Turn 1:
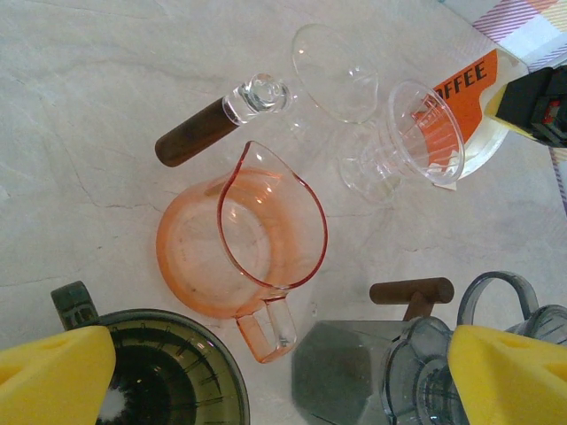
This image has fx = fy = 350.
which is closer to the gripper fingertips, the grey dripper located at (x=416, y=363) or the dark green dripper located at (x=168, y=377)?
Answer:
the dark green dripper
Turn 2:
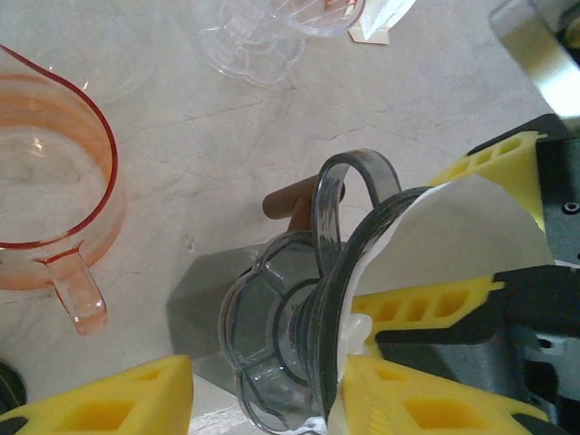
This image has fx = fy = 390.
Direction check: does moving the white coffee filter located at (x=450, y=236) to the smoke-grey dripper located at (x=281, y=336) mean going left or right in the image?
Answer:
left
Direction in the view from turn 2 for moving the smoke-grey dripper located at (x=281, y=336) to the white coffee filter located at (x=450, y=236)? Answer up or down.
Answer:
up
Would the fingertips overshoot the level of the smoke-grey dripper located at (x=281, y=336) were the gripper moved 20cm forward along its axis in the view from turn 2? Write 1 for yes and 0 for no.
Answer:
1
